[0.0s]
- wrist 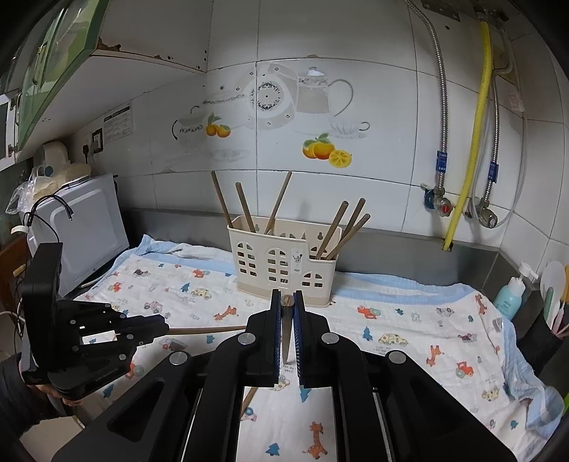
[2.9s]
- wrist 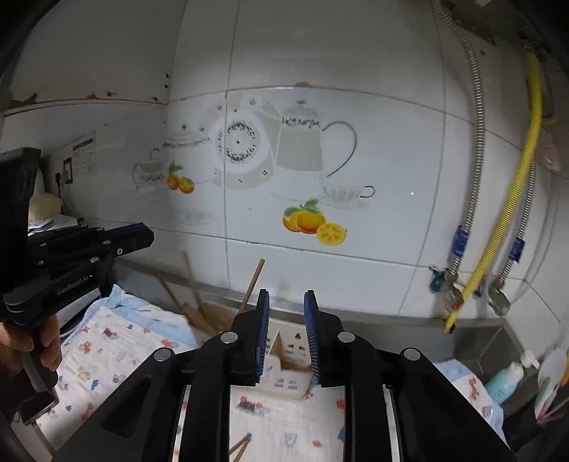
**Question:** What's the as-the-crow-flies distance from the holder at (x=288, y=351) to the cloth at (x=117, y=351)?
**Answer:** 37.8 cm.

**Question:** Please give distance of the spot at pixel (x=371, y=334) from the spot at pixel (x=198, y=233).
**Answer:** 37.4 cm.

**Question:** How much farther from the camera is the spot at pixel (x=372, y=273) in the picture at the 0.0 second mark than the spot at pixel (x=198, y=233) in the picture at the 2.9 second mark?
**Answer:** 9.0 cm.

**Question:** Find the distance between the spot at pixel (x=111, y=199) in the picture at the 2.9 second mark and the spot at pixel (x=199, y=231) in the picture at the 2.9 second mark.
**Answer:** 28.6 cm.

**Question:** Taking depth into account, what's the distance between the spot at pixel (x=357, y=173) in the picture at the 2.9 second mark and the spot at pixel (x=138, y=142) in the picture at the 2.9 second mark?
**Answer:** 41.6 cm.

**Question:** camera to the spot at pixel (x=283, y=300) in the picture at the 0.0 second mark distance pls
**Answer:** 11.7 cm.

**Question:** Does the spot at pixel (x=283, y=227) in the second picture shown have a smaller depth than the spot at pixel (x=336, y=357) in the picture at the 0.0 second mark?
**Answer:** Nope.

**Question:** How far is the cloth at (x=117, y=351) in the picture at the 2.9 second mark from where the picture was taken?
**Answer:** 33.2 cm.

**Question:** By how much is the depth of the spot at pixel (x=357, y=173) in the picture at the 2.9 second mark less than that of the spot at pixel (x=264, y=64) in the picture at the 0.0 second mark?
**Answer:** 5.8 cm.

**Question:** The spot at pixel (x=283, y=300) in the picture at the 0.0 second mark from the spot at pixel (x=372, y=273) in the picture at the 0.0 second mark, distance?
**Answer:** 41.5 cm.

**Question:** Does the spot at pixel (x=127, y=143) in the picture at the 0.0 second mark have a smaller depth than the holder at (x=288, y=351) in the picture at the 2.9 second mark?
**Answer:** Nope.

